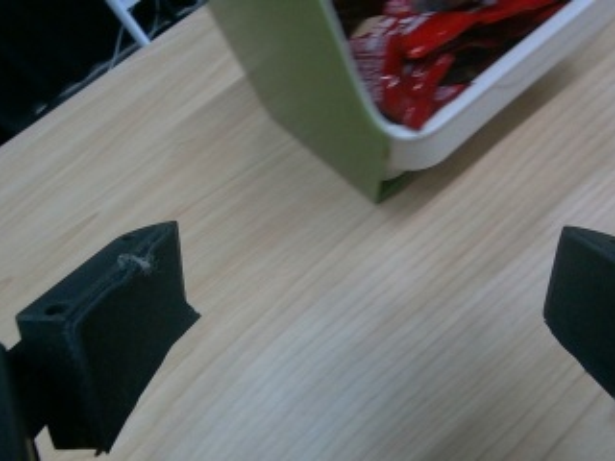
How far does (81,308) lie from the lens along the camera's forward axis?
6.5 cm

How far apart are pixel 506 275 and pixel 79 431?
15.6cm

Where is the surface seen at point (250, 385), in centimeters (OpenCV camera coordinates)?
(-2.5, 6.9, 18.6)

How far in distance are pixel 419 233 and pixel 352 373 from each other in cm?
7.1

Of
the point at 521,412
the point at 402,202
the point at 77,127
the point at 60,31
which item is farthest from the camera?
the point at 60,31

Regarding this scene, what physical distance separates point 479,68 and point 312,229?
10.9cm

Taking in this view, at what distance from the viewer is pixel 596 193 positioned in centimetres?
17.4

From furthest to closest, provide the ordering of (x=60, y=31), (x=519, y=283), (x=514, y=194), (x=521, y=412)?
(x=60, y=31) > (x=514, y=194) > (x=519, y=283) > (x=521, y=412)

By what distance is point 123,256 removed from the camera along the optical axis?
0.081m

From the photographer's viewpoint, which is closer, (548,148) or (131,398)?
(131,398)

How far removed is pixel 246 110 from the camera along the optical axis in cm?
30.0

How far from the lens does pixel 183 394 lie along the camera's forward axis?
19.7 cm

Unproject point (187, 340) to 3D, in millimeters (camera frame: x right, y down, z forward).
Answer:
(-60, 55, 212)

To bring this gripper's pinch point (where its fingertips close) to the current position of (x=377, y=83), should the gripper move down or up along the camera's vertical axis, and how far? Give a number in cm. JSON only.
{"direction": "up", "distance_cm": 6.1}

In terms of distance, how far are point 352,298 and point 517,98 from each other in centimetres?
14.0

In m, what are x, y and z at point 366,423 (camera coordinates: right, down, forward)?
(0.023, 0.074, 0.159)

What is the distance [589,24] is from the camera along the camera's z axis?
15.8 cm

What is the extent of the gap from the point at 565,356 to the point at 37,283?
0.302 metres

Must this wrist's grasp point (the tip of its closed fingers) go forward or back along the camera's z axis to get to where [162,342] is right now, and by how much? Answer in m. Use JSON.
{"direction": "back", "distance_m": 0.025}

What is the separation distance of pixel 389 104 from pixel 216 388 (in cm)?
14.4

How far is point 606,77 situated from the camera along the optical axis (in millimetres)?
204

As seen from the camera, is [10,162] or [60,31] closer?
[10,162]

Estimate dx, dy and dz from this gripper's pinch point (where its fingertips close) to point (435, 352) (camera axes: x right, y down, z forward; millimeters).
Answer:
(36, 41, 50)

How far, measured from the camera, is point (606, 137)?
186mm

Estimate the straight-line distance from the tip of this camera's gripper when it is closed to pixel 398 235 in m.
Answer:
0.091

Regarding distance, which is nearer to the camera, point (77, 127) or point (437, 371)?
point (437, 371)

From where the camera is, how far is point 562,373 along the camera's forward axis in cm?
14.2
